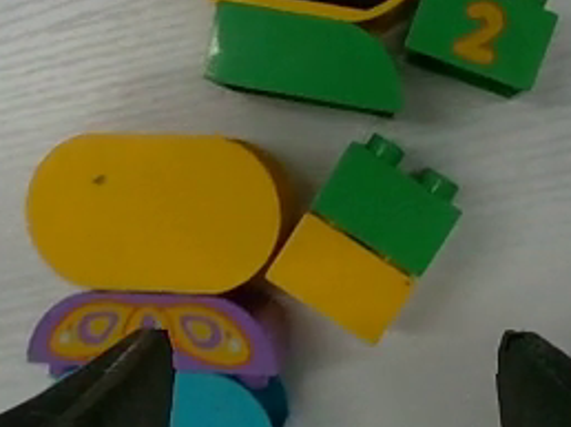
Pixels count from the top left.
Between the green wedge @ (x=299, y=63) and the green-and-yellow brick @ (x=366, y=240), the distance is 44 mm.
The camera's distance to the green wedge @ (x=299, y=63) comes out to 205 mm.
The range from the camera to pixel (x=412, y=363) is 237 mm.
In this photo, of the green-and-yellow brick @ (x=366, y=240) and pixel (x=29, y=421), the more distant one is the green-and-yellow brick @ (x=366, y=240).
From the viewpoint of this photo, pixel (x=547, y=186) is 230 mm away.
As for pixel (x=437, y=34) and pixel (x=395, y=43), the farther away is pixel (x=395, y=43).
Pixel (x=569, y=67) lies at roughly 227 mm from the camera.
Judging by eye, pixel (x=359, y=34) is 203 mm from the camera.
